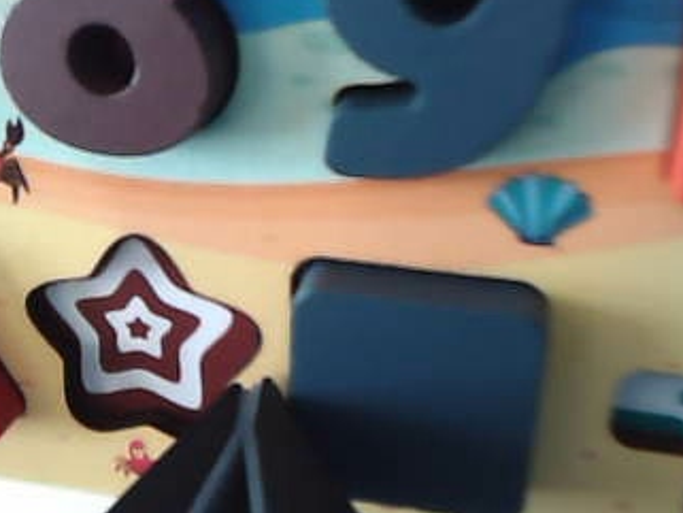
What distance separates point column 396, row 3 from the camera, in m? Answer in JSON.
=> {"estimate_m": 0.102}
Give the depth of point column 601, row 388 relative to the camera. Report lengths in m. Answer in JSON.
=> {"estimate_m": 0.124}
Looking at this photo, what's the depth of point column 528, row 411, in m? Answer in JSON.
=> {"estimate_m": 0.118}
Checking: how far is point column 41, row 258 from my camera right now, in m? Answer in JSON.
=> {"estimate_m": 0.131}
